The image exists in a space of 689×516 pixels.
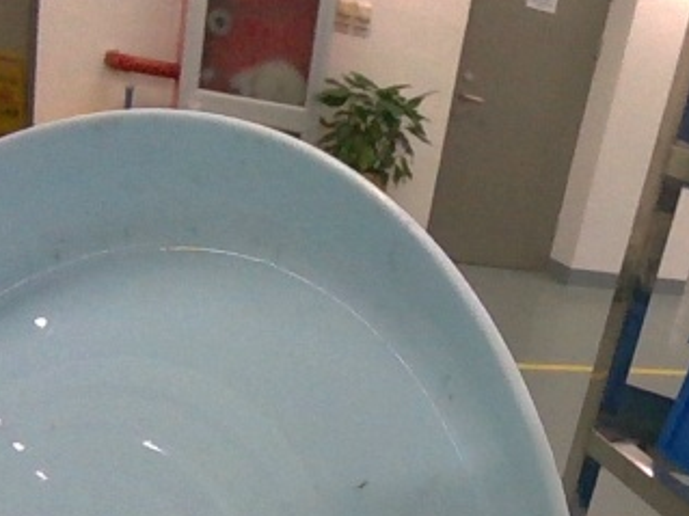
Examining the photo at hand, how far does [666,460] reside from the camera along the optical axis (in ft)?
3.820

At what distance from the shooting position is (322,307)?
0.444 ft

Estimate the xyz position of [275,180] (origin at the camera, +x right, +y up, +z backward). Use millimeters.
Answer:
(-9, 11, -127)

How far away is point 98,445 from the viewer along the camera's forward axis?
0.474 ft

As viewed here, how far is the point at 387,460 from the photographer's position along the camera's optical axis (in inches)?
4.58

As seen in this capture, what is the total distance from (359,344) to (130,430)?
0.042 meters

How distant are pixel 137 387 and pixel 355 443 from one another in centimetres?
4.3

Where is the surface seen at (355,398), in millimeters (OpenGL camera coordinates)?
(2, -20, -125)

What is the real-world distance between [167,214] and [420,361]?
55mm

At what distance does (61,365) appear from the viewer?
0.510ft

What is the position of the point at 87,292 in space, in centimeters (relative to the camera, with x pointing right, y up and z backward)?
(-4.4, -0.7, -15.9)

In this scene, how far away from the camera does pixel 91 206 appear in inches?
6.08

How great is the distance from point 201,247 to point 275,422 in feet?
0.114

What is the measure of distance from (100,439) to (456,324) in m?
0.070

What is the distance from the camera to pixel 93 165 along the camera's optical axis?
0.482 ft

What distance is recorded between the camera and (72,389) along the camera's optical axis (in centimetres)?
15.2

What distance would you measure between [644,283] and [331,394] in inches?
44.86

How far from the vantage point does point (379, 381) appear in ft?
0.405
